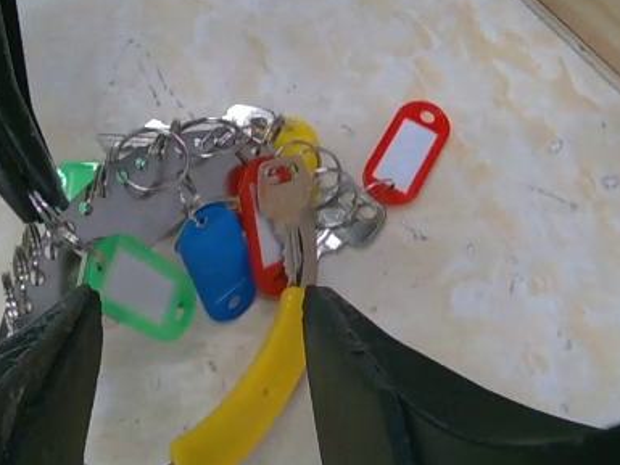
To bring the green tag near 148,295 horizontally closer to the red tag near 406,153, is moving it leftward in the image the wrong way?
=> yes
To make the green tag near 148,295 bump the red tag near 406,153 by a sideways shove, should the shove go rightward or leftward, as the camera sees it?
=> rightward
